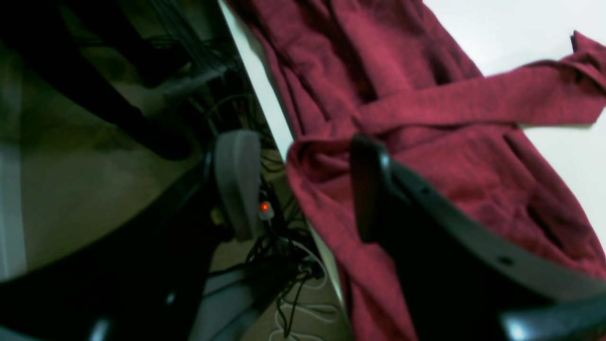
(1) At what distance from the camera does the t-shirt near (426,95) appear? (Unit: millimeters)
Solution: From where the picture was taken, the t-shirt near (426,95) is about 193 millimeters away.
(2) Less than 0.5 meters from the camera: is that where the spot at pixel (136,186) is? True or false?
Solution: false
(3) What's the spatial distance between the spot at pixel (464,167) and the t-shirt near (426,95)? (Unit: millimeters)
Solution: In the real scene, the spot at pixel (464,167) and the t-shirt near (426,95) are separated by 60 millimeters, point to point.
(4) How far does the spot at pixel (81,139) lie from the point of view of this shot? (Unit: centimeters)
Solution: In camera coordinates, the spot at pixel (81,139) has a depth of 116.4 centimeters.
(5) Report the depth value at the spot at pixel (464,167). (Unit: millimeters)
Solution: Measured from the camera, the spot at pixel (464,167) is 173 millimeters away.
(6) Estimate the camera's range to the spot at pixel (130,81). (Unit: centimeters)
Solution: Relative to the camera, the spot at pixel (130,81) sits at a depth of 121.1 centimeters.
